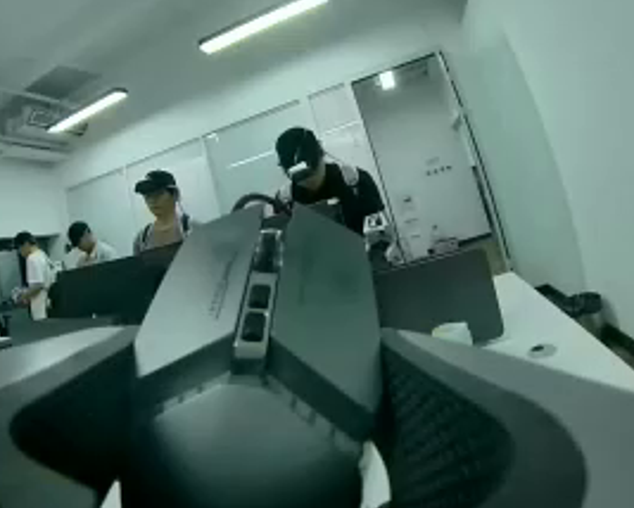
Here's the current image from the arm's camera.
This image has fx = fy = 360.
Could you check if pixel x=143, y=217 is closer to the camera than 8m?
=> Yes
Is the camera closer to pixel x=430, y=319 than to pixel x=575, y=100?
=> Yes
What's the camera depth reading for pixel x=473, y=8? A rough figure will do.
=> 2.2m
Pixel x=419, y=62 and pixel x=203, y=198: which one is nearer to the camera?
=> Pixel x=419, y=62
